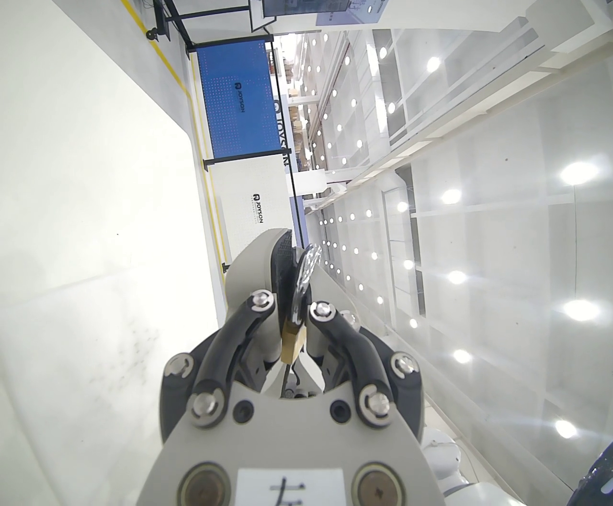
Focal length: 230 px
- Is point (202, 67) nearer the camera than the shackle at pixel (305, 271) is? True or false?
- False.
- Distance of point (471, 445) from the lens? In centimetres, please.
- That's 473.5 centimetres.
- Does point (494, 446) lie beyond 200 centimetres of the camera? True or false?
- True.
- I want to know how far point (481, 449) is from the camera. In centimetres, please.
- Somewhere near 453.1 centimetres.
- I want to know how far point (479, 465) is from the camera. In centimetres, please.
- Depth: 440.2 centimetres.
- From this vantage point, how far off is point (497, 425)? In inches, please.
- Estimated at 166.4 inches.
